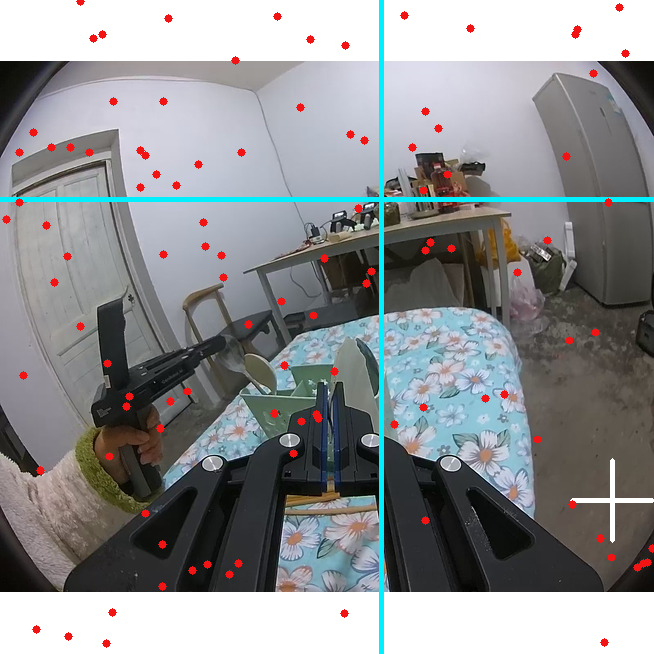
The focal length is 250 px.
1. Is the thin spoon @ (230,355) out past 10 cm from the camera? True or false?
True.
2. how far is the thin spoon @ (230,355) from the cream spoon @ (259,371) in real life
About 6.7 cm.
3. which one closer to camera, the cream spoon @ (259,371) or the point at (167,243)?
The cream spoon @ (259,371).
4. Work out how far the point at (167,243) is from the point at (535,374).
About 213.7 cm.
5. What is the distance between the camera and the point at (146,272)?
About 115.7 cm.
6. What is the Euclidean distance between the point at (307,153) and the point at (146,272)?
About 181.4 cm.
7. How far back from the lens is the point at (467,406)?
About 32.0 cm.
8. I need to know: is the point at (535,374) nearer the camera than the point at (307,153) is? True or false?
True.
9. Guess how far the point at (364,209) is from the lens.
About 131.4 cm.
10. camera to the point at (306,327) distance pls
About 140.1 cm.
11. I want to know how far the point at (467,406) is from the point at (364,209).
About 127.8 cm.
